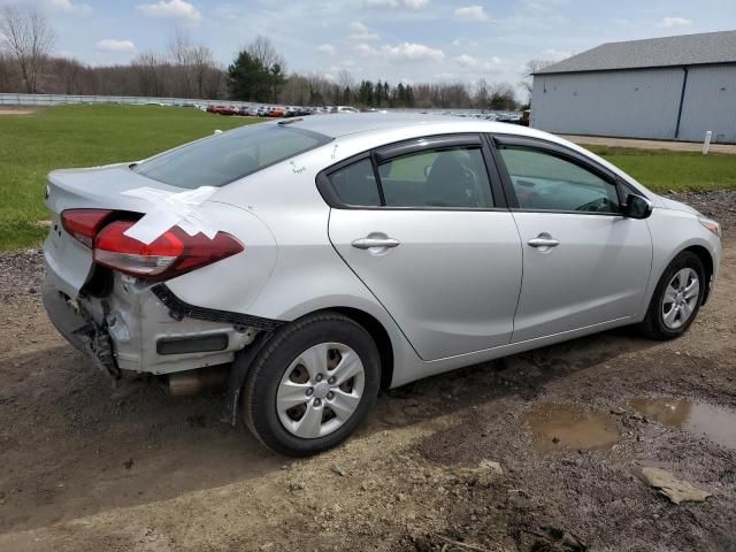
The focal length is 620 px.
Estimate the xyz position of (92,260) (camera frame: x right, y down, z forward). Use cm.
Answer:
(-123, -7, 276)

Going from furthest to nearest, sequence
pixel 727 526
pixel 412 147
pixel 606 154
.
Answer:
pixel 606 154
pixel 412 147
pixel 727 526

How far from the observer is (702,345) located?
4770mm

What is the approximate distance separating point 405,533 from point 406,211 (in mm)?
1547

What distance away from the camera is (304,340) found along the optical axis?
2879 mm

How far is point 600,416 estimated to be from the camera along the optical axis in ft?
12.1

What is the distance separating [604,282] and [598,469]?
1.41 m

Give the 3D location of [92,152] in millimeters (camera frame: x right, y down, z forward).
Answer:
(-9191, -4126, 20578)

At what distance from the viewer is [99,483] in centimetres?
292

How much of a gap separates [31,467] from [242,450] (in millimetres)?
1012

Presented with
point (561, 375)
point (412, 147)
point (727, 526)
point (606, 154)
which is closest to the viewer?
point (727, 526)

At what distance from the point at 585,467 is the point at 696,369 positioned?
1.76m

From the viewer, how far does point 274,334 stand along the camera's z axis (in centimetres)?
284

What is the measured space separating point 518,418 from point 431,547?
1.31m

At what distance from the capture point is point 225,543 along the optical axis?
253 cm

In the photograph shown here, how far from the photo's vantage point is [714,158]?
2367cm

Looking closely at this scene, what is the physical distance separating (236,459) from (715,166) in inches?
814

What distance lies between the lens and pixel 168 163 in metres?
3.61

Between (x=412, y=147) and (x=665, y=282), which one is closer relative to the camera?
(x=412, y=147)

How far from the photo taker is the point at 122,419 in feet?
11.5

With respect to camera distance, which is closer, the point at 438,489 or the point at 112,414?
the point at 438,489

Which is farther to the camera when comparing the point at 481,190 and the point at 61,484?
the point at 481,190

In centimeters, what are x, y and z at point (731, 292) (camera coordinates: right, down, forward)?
(361, 17, 612)
